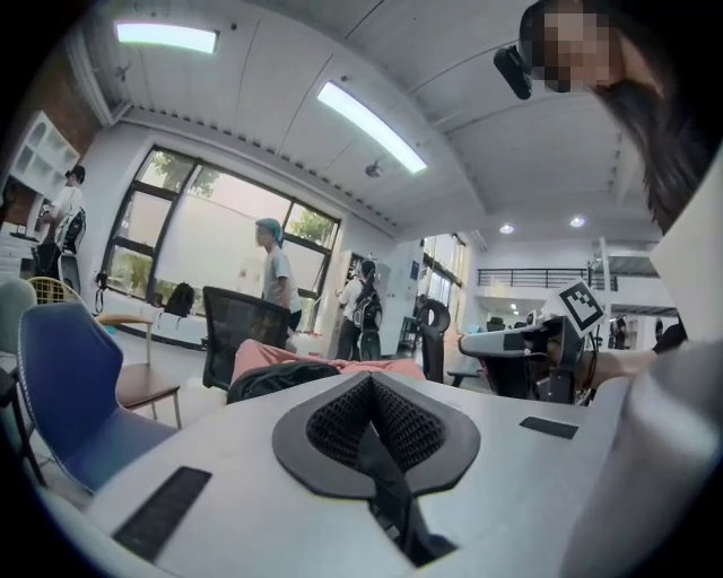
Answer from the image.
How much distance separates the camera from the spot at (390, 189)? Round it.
Somewhere near 248 cm.
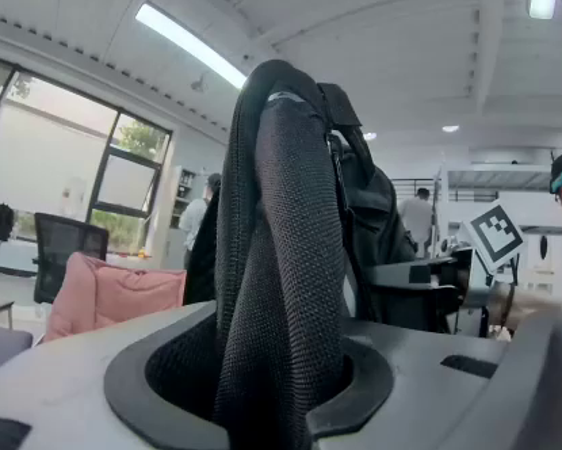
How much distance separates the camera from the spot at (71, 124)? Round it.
Somewhere near 167 cm.
